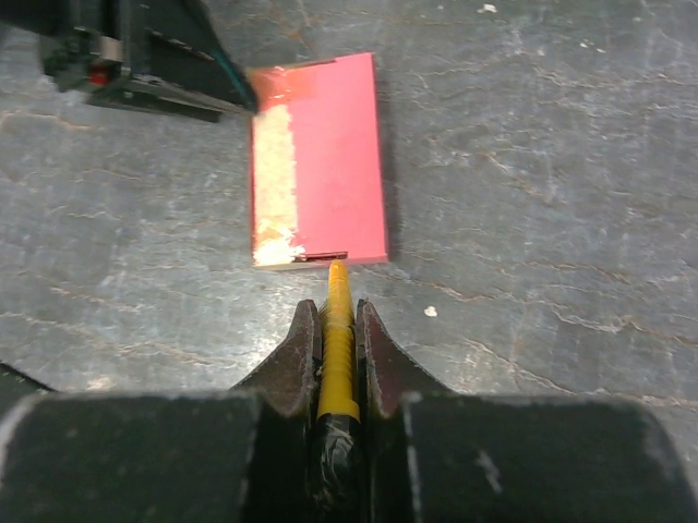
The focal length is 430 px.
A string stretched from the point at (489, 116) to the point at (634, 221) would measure 10.7 cm.
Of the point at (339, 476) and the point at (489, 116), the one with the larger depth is the point at (489, 116).
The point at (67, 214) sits 31.3 cm from the camera.
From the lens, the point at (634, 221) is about 24.9 cm away.
